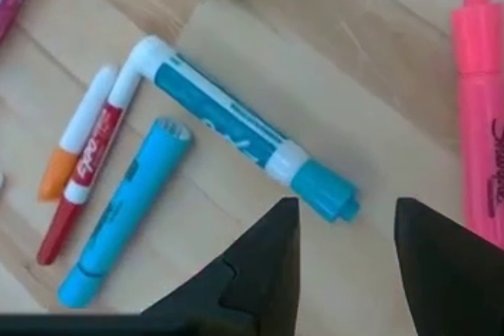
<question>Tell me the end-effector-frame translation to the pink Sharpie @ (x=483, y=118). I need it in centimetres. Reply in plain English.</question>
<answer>Seen from the gripper's frame, the fingertips reach the pink Sharpie @ (x=483, y=118) by moving 5.3 cm right, 0.3 cm up and 6.1 cm forward.</answer>
